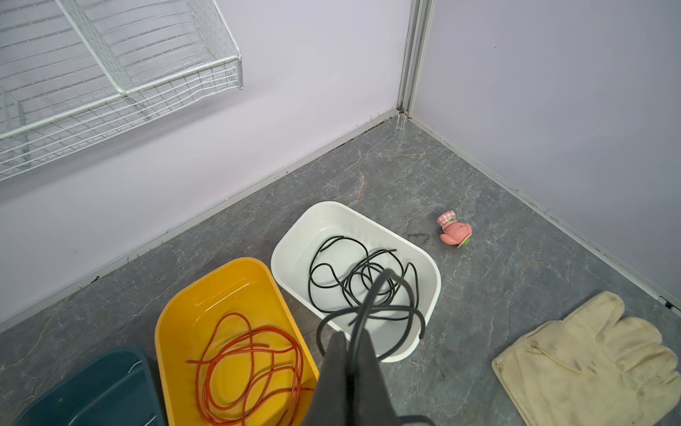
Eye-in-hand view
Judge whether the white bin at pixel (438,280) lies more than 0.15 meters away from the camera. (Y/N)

Y

